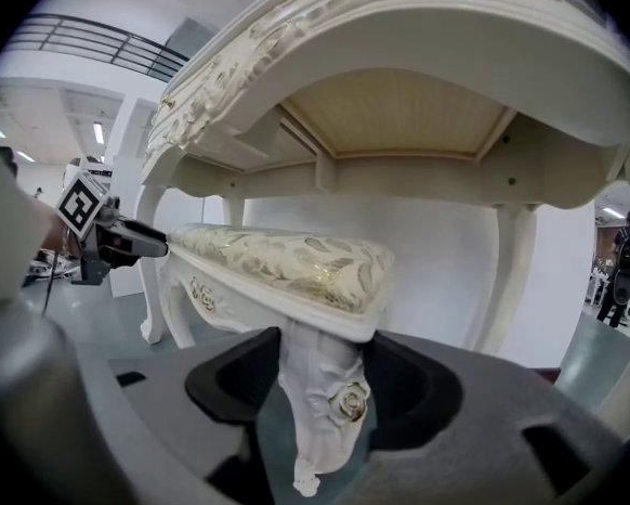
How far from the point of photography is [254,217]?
0.69 metres

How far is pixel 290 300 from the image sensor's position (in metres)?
0.08

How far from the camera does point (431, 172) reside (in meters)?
0.28

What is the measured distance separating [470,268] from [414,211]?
8.48 inches

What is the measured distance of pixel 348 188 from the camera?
15.07 inches

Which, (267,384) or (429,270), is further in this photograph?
(429,270)

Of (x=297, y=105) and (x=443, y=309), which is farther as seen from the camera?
(x=443, y=309)

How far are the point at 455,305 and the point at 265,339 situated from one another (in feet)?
1.63

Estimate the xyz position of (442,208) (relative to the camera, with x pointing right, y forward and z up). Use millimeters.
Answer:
(332, 350, 114)

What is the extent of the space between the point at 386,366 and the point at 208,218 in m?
1.20

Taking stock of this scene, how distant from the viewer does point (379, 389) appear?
0.234 feet

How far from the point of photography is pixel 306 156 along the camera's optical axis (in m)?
0.38

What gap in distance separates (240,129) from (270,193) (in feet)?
1.35

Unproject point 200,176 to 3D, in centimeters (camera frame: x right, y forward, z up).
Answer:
(-40.5, 47.7, 26.7)

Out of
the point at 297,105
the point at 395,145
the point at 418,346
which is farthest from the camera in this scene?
the point at 395,145

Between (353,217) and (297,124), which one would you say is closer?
(297,124)

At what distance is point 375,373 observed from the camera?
0.246 ft

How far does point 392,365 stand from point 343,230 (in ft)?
1.48

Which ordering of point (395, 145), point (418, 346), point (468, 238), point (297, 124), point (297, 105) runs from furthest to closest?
point (468, 238) → point (395, 145) → point (297, 124) → point (297, 105) → point (418, 346)

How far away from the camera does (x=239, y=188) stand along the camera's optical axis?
1.905ft

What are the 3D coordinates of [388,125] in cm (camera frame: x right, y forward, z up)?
(12.3, 21.9, 21.7)

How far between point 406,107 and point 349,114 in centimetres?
9.1

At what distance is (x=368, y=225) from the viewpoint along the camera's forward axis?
45.6cm
